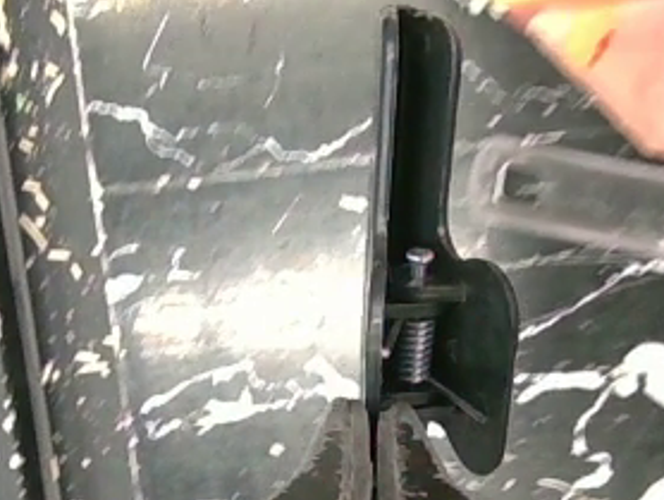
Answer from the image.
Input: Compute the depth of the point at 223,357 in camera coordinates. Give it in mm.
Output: 319 mm
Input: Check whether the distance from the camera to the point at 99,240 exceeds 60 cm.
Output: no
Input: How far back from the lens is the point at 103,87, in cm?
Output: 32.6 cm
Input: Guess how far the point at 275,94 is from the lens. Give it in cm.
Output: 31.0 cm
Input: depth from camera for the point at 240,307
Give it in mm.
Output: 317 mm
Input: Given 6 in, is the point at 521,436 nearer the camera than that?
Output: no
